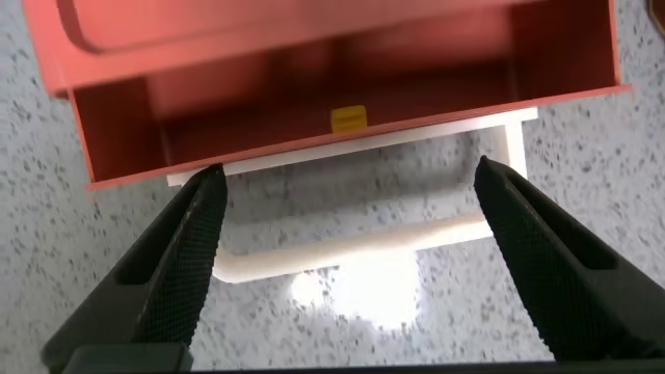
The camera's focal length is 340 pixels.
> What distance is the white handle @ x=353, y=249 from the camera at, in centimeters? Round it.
Approximately 17 cm.
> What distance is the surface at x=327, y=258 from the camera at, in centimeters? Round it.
Approximately 17 cm.
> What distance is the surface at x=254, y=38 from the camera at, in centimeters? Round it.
Approximately 11 cm.
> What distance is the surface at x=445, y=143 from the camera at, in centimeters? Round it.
Approximately 19 cm.
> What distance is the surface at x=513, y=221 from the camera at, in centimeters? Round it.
Approximately 9 cm.
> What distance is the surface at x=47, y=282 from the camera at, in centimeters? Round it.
Approximately 19 cm.
